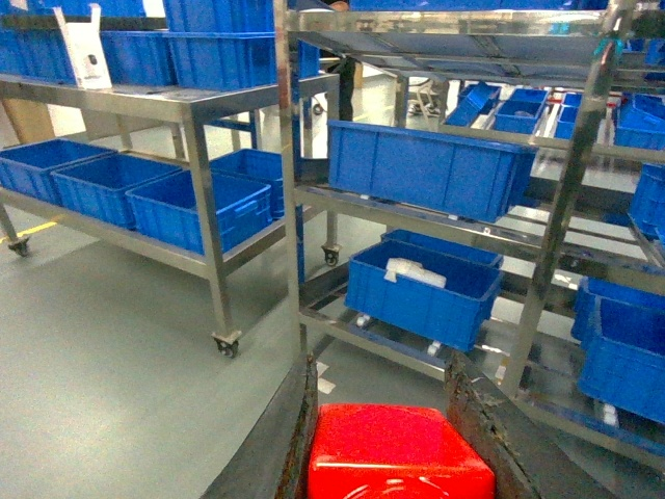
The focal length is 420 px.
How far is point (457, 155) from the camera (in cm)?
93.8
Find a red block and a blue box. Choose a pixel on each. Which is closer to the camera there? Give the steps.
Red block: pixel (372, 451), depth ~ 7.6 cm
Blue box: pixel (447, 316), depth ~ 118.4 cm
Comparison: 7.6 < 118.4
Answer: red block
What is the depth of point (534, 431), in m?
0.071
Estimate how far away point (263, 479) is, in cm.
6.2
